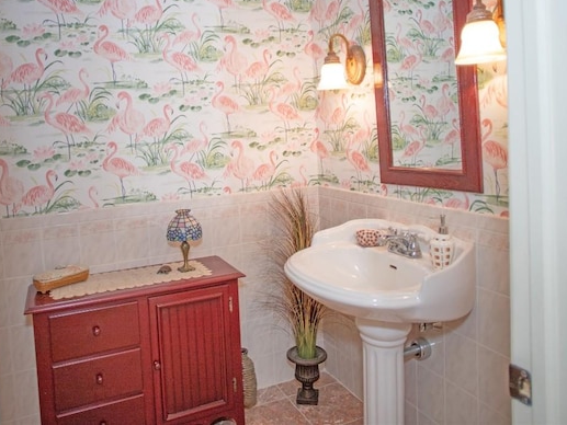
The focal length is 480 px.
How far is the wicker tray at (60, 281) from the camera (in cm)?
218.8
